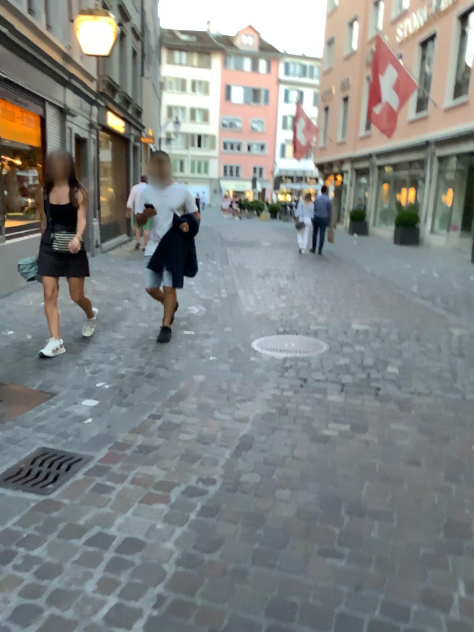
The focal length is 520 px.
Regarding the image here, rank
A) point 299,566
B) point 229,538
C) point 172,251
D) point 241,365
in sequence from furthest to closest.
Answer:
point 172,251 → point 241,365 → point 229,538 → point 299,566

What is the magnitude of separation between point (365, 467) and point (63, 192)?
3.07 m

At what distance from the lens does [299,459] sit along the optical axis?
8.69ft

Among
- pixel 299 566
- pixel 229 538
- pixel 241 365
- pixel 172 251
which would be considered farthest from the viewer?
pixel 172 251

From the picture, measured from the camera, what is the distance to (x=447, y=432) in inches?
119

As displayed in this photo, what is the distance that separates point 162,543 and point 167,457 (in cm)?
69

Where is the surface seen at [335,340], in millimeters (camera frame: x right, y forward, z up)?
(947, 4993, -238)

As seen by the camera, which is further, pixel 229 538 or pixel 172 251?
pixel 172 251

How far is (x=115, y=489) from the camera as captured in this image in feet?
7.67

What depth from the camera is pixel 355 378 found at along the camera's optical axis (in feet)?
13.1

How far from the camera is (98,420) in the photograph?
121 inches

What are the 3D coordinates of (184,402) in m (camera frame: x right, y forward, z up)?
(-0.34, 3.38, -0.56)

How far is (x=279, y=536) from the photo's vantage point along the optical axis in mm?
2035

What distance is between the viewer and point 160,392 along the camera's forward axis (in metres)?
3.53

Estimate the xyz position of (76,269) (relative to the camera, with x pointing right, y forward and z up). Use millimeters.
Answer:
(-1344, 4352, 392)

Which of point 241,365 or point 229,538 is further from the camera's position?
point 241,365

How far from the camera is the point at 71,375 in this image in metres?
3.78

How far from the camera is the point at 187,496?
2.29 m

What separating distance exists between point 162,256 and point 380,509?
9.83 feet

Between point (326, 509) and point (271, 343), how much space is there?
8.76 ft

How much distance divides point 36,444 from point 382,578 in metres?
1.83

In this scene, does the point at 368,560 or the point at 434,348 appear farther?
the point at 434,348

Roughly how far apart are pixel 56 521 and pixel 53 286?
101 inches
